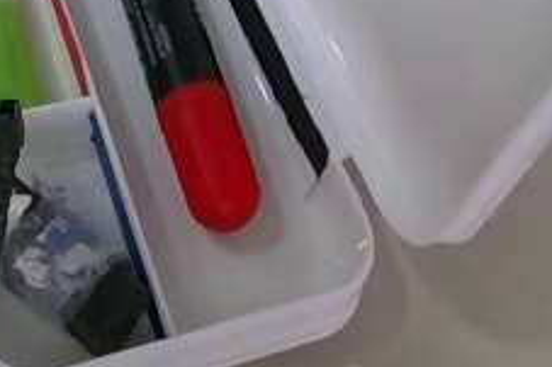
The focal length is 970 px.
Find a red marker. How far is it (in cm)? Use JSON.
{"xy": [159, 15], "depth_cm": 24.7}
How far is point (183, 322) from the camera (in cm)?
20.7
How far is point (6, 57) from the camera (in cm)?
23.1
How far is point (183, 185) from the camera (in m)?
0.226
